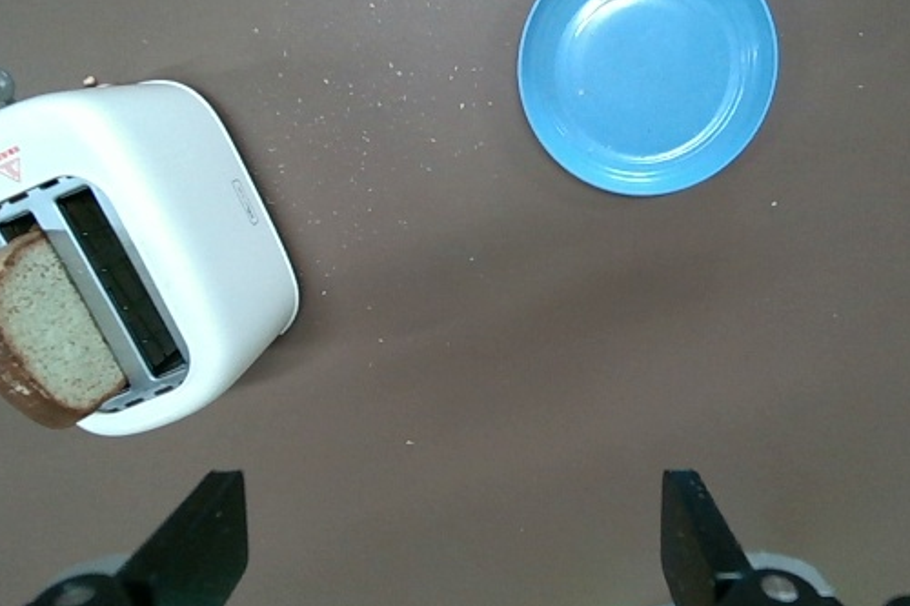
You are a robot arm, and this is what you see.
Question: Seen from the wrist camera, if a straight sideways move brings the gripper against the toaster, which side of the toaster, right or left, gets touched?
Answer: right

Question: Which side, left or right, should the arm veer to avoid clipping the toaster?
Answer: right

